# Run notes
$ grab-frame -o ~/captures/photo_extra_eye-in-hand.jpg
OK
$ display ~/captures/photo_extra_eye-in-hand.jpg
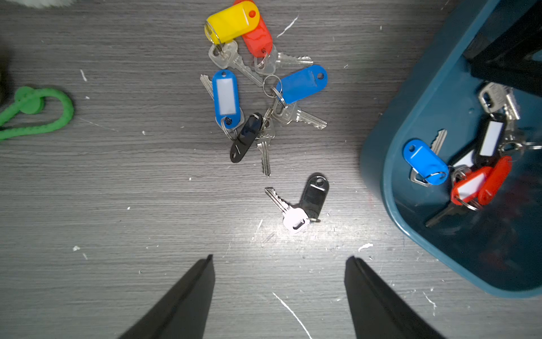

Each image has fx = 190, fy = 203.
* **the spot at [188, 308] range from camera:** 7.2 centimetres.
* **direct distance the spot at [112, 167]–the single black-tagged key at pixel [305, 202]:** 19.0 centimetres.
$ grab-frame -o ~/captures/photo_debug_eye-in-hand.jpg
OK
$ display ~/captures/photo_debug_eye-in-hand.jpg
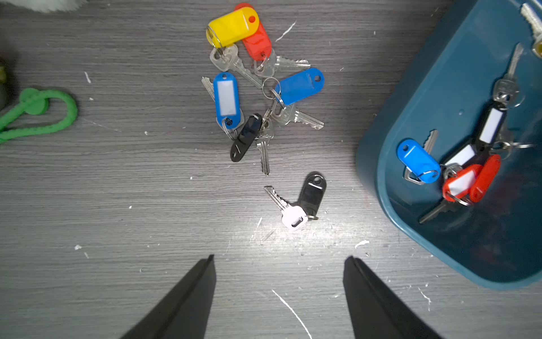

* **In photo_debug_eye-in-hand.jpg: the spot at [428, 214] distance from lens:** 19.5 centimetres.
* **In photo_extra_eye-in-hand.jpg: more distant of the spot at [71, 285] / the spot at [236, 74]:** The spot at [71, 285].
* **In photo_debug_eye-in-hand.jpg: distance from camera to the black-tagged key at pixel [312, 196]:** 19.3 centimetres.
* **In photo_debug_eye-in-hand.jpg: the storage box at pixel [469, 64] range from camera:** 18.1 centimetres.
